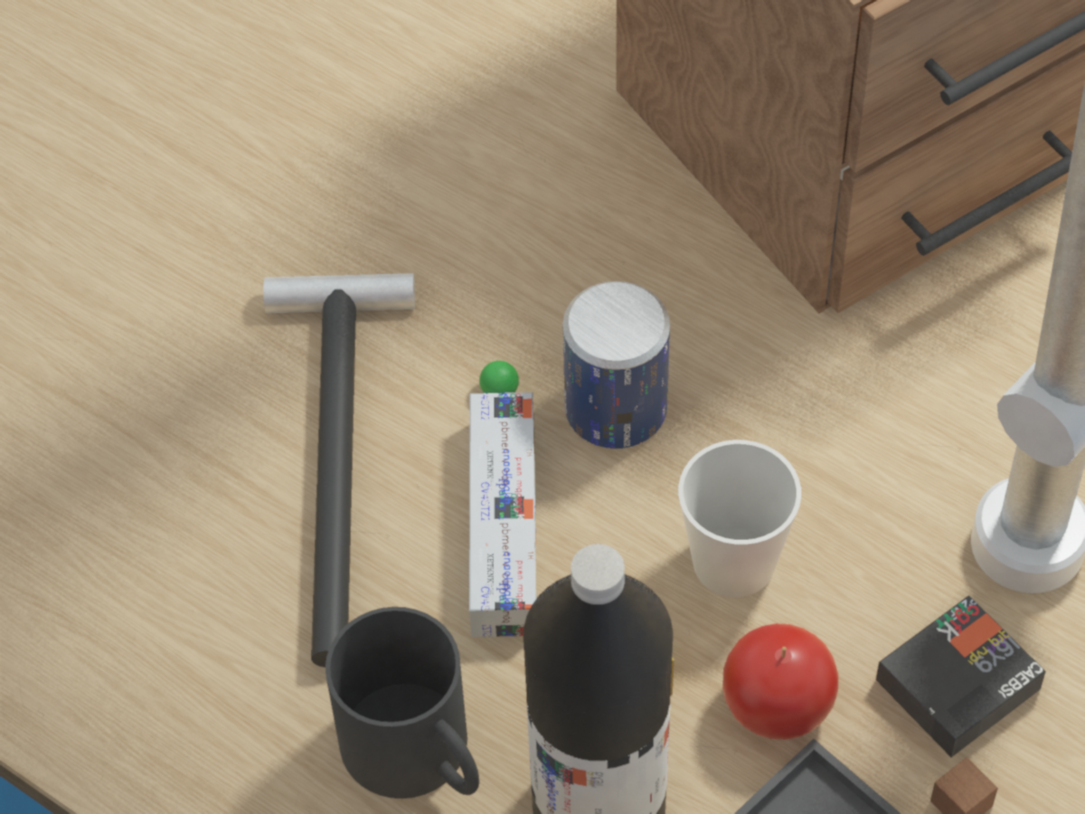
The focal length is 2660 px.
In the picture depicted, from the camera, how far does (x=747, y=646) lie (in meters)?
1.742

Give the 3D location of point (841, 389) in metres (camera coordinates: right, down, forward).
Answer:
(0.217, -0.013, 1.930)

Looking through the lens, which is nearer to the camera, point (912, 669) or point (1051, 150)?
point (912, 669)

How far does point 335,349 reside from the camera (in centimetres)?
192.7

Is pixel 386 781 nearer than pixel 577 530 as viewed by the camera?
Yes

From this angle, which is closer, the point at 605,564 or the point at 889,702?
the point at 605,564

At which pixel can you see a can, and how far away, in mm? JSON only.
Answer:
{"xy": [616, 364], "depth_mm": 1815}

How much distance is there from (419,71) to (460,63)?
3.4 cm

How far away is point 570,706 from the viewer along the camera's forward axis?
154.6 cm

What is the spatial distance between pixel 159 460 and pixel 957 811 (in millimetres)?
617

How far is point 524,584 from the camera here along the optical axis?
1801 mm

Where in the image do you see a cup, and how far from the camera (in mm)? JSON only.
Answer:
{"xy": [738, 509], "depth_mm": 1848}

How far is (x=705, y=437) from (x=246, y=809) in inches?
16.74

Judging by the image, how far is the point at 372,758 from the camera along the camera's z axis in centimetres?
171.3

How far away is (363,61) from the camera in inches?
83.18

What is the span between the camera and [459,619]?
72.07 inches

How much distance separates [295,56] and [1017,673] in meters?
0.770

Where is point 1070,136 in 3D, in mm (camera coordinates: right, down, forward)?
(391, -201, 1972)

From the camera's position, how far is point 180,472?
1901 millimetres
